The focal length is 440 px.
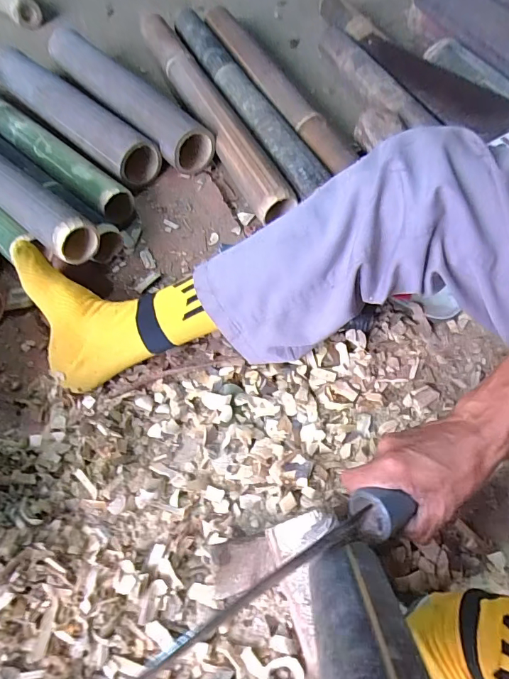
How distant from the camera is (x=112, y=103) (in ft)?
2.440

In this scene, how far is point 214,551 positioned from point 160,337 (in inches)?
8.82

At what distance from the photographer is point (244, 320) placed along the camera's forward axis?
46.3cm

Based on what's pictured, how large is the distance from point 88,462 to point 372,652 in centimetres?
34.4

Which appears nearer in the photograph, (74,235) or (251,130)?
(74,235)

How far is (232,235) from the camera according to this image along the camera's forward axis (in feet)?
2.085

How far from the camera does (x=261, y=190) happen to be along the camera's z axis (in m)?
0.612

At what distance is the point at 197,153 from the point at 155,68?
0.356m

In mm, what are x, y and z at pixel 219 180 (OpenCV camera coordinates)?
(-58, -259, 706)

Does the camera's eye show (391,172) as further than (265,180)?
No

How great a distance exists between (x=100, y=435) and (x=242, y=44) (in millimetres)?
772

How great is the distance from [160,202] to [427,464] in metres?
0.535

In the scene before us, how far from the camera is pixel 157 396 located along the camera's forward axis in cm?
51.7

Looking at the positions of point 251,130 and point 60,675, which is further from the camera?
point 251,130

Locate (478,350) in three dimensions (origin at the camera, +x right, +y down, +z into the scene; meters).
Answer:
(0.268, 0.013, 0.532)

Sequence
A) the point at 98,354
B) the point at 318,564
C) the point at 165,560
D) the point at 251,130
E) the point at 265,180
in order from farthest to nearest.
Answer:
the point at 251,130, the point at 265,180, the point at 98,354, the point at 165,560, the point at 318,564

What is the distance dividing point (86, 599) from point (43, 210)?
0.428 metres

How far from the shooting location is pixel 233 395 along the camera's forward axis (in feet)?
1.651

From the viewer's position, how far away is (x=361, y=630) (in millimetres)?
251

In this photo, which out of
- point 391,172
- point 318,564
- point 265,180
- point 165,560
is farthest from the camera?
point 265,180

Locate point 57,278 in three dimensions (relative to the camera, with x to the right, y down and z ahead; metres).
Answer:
(-0.238, -0.074, 0.525)

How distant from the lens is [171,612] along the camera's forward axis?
0.411m

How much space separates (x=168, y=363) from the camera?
53.6 centimetres
